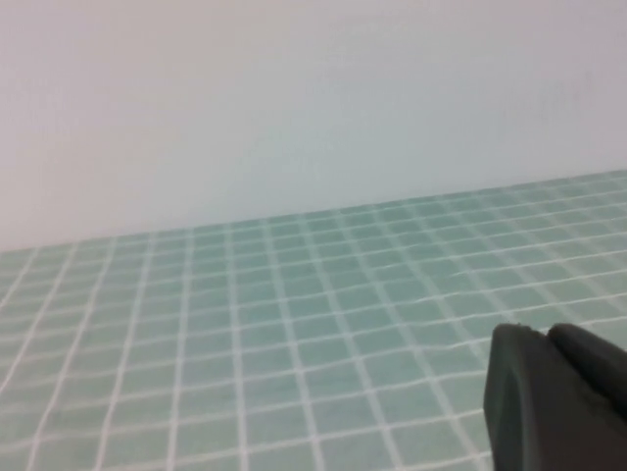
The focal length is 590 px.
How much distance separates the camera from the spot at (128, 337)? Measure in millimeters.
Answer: 539 mm
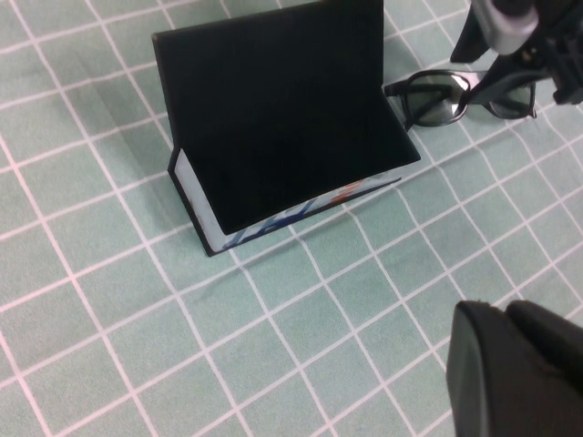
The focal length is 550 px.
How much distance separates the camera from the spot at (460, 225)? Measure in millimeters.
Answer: 419 mm
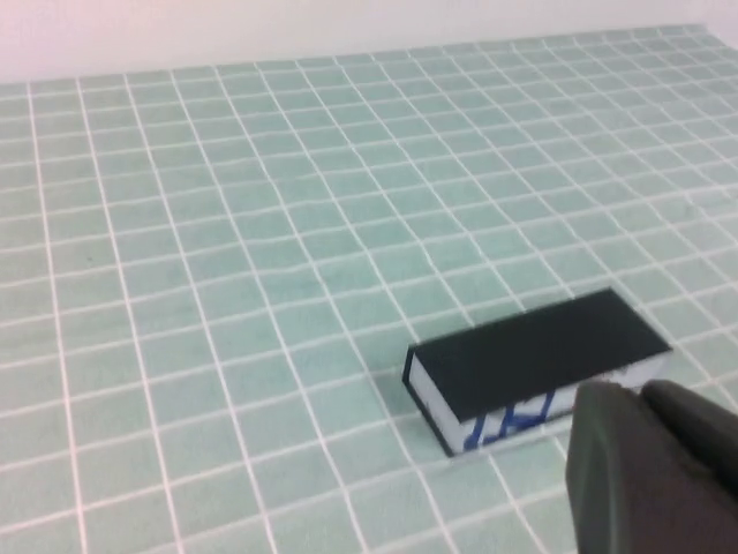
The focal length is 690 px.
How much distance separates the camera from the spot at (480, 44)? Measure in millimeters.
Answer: 873 mm
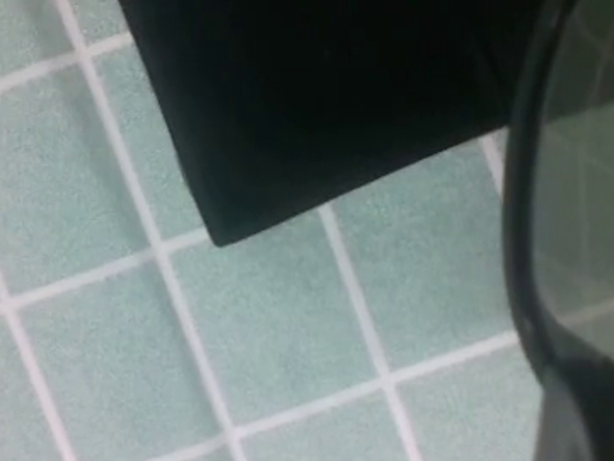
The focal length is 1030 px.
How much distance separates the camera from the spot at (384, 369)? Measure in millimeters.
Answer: 249 mm
